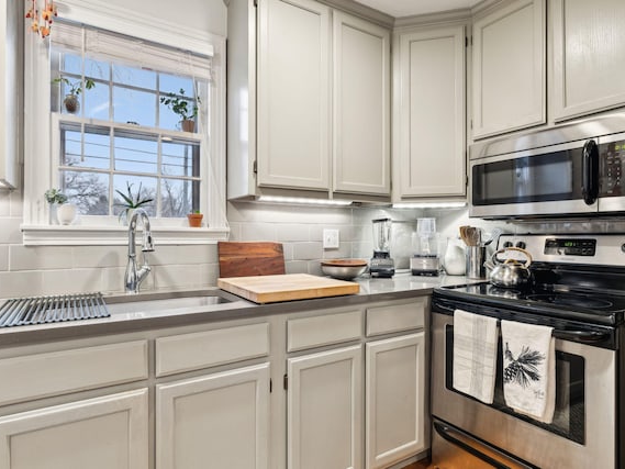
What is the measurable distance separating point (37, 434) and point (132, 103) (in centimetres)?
149

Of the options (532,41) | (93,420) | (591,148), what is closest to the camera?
(93,420)

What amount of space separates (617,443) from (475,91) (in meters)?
1.74

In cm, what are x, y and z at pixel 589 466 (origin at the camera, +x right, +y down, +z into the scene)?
(96, 80, 136)

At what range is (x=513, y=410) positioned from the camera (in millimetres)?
1576

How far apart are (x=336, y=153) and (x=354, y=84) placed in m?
0.42

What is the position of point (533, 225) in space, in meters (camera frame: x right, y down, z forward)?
(1.21, -0.05, 2.16)

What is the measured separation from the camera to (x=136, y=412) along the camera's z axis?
1.23m

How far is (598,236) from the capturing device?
182 cm

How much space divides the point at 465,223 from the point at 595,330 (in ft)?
4.17

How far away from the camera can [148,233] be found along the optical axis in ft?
5.49

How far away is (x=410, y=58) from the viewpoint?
7.59ft

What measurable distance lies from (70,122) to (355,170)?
55.7 inches

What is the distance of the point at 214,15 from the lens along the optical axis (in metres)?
2.08

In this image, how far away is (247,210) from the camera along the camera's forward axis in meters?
2.15

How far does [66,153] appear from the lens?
176cm

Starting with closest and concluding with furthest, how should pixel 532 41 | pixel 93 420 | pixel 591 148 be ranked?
pixel 93 420 → pixel 591 148 → pixel 532 41

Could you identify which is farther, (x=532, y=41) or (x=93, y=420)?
(x=532, y=41)

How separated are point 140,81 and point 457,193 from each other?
1.81m

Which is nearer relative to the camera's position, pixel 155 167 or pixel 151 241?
pixel 151 241

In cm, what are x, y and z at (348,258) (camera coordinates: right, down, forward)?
(23, 16, 251)

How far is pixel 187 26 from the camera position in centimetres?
200

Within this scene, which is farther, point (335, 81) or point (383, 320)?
point (335, 81)
